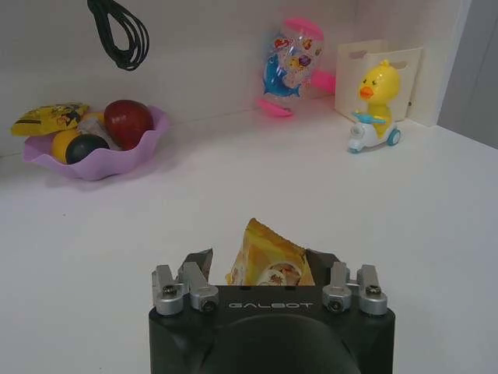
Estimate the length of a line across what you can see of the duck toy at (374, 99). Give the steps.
Physical span ≈ 10.9 cm
Endpoints: (374, 68), (374, 146)
Apparent span = 146 - 68 = 78 px
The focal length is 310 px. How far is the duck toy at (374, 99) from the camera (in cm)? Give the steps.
Depth = focal length × physical span / apparent span = 310 × 10.9 / 78 = 43.3 cm
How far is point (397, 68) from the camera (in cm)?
48.8
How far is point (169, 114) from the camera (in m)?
0.61
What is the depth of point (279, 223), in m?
0.34
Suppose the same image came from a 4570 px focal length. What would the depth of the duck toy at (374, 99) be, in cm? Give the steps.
Depth = focal length × physical span / apparent span = 4570 × 10.9 / 78 = 638.6 cm
